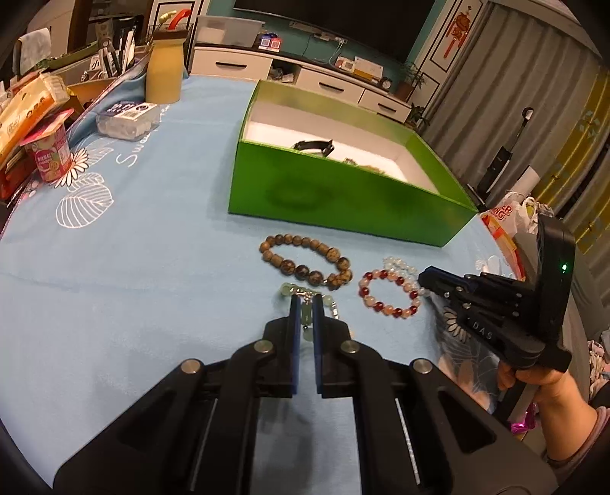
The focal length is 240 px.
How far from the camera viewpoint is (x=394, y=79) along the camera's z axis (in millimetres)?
1880

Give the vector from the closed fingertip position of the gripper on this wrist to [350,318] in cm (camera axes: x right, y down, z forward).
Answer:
(3.5, 2.5, 4.3)

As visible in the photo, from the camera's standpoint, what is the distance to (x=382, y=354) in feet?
0.529

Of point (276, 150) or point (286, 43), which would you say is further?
point (286, 43)

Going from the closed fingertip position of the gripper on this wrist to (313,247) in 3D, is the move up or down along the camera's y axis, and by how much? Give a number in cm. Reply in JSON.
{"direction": "up", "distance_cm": 3.0}

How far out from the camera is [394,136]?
35.7 centimetres

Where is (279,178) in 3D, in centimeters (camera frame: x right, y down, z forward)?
(-2.0, -4.8, 17.5)

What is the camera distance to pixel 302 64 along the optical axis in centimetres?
143.9

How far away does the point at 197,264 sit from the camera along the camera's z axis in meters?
0.160

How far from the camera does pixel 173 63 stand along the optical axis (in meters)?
0.253

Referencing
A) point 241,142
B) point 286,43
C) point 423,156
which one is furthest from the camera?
point 286,43

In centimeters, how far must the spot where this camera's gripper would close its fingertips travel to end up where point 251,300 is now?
4.7

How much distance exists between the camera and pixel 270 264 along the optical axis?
0.596ft

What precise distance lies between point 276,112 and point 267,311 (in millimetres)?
287

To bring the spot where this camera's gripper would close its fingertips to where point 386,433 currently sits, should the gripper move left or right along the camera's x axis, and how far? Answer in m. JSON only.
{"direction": "right", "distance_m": 0.020}

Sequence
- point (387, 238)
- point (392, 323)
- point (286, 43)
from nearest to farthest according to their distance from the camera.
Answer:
point (392, 323), point (387, 238), point (286, 43)

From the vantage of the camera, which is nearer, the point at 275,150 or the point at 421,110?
the point at 275,150

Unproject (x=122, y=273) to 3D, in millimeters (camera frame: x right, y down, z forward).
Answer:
(-132, 23, 131)

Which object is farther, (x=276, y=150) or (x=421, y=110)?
(x=421, y=110)

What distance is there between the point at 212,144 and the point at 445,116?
286.6cm

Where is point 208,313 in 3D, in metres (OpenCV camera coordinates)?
(-0.064, 0.048, 0.141)

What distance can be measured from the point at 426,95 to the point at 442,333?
9.386ft

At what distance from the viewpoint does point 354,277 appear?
20.1cm

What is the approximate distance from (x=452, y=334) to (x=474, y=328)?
0.074 metres

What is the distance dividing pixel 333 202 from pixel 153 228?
0.155m

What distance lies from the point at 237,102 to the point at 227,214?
29.3 centimetres

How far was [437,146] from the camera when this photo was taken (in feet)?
7.459
